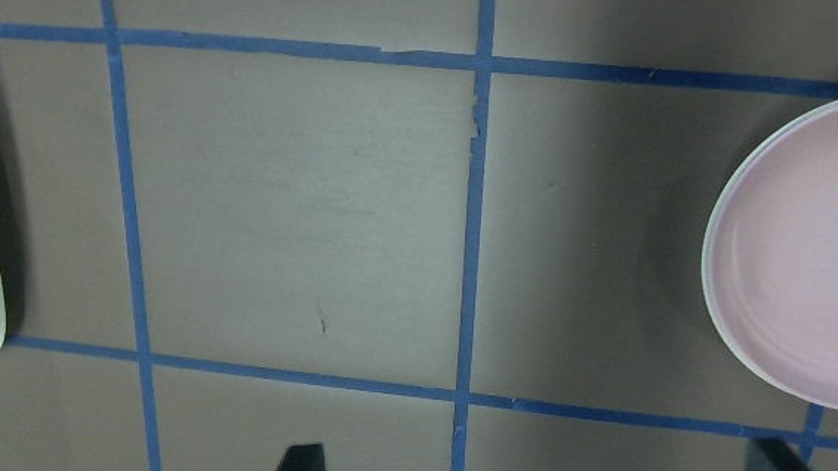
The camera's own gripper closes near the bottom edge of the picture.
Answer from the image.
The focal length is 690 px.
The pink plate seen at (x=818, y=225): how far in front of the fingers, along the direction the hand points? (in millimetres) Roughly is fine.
267
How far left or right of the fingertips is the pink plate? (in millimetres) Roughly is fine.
right 195
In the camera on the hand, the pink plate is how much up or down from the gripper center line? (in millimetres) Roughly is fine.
up 18
